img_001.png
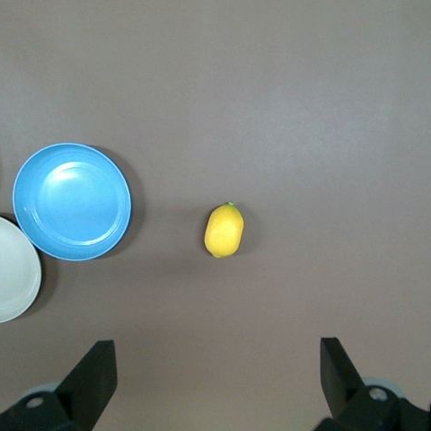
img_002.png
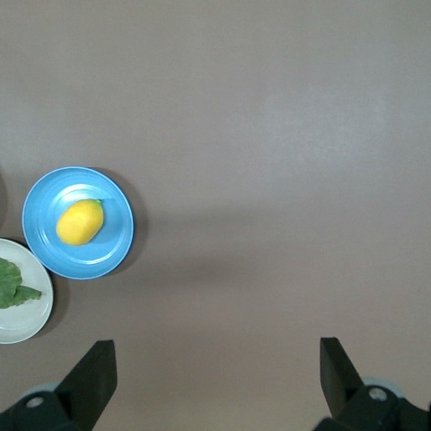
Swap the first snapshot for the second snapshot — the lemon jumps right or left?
left
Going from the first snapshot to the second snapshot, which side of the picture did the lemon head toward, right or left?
left
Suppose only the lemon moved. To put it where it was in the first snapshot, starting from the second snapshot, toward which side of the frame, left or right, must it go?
right
